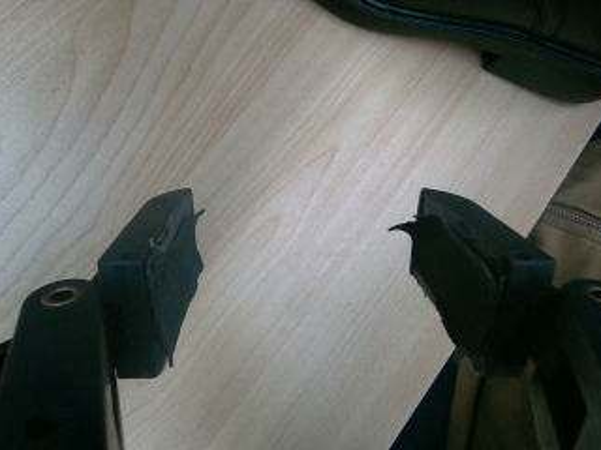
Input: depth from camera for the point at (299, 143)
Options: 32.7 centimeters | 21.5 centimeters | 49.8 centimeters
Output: 21.5 centimeters
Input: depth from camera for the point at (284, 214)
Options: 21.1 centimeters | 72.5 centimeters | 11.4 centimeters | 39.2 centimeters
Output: 21.1 centimeters
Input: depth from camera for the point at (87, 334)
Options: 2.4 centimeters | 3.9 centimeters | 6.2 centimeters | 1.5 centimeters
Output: 6.2 centimeters
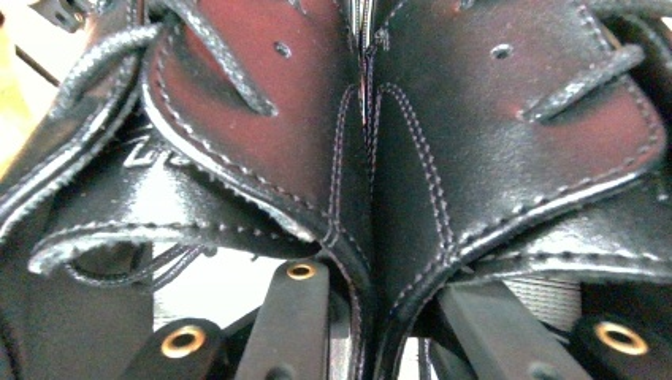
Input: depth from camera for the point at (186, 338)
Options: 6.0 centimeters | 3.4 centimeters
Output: 6.0 centimeters
